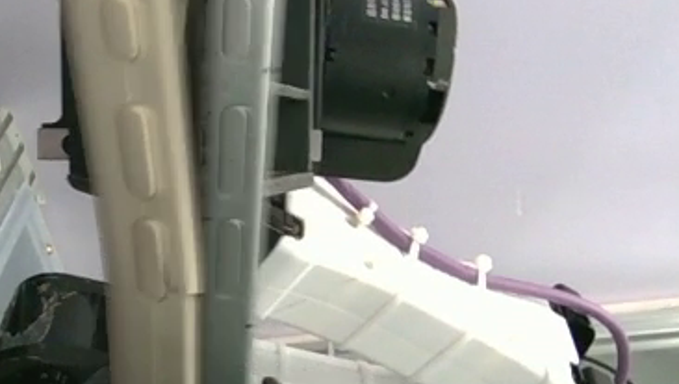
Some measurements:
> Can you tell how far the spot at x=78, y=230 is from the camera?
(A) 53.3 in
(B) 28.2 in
(B) 28.2 in
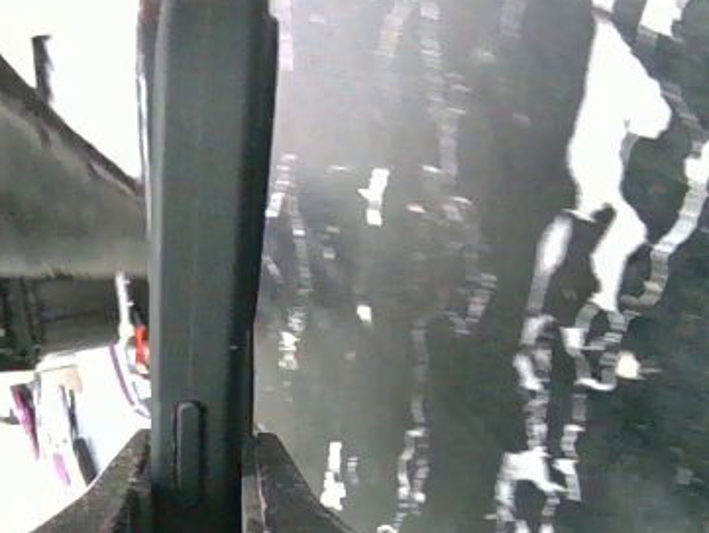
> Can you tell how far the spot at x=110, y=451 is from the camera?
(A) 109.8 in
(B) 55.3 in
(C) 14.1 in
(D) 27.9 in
(D) 27.9 in
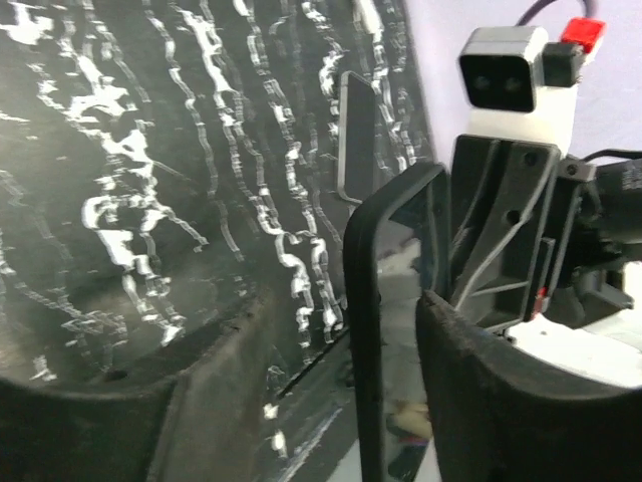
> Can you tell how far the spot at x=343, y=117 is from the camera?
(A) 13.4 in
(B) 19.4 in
(B) 19.4 in
